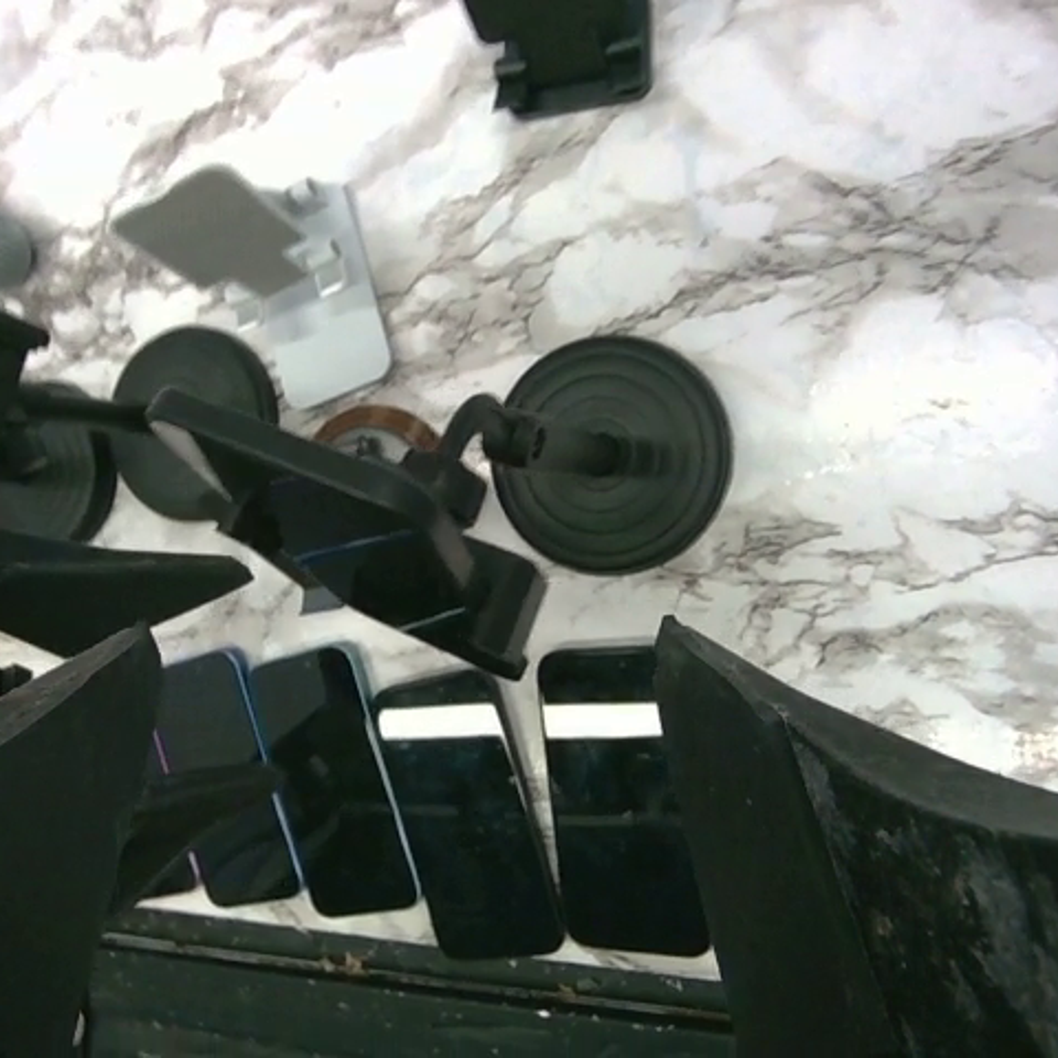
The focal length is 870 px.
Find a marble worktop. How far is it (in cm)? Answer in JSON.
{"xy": [876, 285], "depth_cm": 36.6}
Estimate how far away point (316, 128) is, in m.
0.469
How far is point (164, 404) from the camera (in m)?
0.180
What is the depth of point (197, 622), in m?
0.513
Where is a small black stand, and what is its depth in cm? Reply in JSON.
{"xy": [556, 45], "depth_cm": 38.4}
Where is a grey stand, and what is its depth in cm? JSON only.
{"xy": [258, 254], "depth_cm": 40.8}
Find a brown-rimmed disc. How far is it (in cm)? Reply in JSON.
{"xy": [366, 430], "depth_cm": 45.5}
